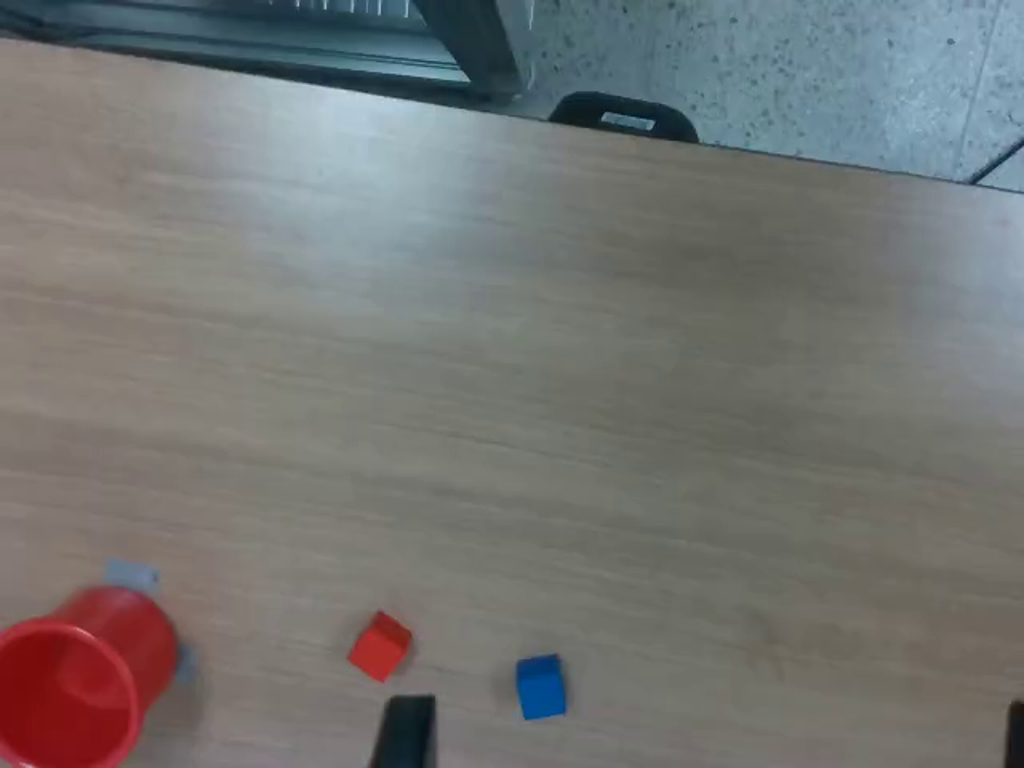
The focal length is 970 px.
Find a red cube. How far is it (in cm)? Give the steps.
Location: (378, 652)
Endpoints: (364, 670), (399, 623)
Span in pixels = √((399 - 364)² + (670 - 623)²) = 59 px
True span ≈ 3.3 cm
Depth = focal length · true span / span in pixels = 970 · 3.3 / 59 = 54.3 cm
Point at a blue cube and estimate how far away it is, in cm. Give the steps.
Location: (538, 676)
Endpoints: (519, 691), (563, 682)
Span in pixels = √((563 - 519)² + (691 - 682)²) = 45 px
True span ≈ 2.6 cm
Depth = focal length · true span / span in pixels = 970 · 2.6 / 45 = 56.0 cm
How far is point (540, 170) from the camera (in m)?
0.535
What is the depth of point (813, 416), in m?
0.551
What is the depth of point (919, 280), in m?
0.534
